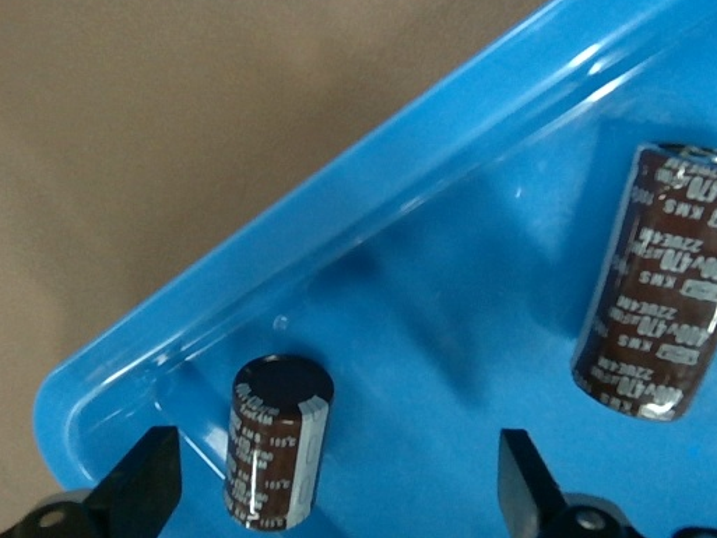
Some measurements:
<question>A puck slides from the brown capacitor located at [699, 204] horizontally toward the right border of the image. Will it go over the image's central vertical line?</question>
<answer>no</answer>
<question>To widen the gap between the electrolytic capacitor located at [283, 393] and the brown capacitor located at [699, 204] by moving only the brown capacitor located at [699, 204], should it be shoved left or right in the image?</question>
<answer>right</answer>
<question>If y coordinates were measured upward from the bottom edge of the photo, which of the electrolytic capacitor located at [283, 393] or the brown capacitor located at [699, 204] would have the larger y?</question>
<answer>the brown capacitor</answer>
